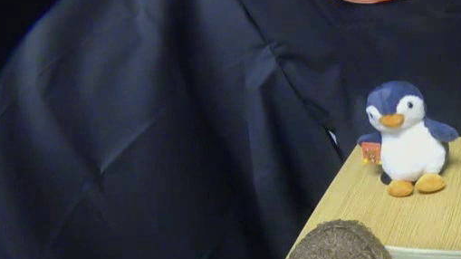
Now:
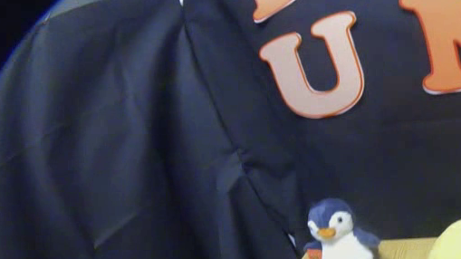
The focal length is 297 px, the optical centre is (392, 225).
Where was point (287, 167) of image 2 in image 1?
[330, 60]
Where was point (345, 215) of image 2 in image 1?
[416, 101]
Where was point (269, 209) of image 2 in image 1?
[308, 104]
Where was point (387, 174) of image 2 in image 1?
[457, 65]
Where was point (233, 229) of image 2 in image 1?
[266, 132]
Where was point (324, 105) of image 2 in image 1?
out of view
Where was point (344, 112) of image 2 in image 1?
out of view
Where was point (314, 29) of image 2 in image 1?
out of view
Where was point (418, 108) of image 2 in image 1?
out of view
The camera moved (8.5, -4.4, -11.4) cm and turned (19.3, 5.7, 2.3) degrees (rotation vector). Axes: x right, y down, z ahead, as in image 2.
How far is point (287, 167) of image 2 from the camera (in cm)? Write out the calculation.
In image 1: (330, 60)
Lens distortion: too large to triangulate
Estimated depth ≈ 94.3 cm
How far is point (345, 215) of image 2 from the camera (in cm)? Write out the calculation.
In image 1: (416, 101)
Lens distortion: too large to triangulate
Estimated depth ≈ 61.1 cm
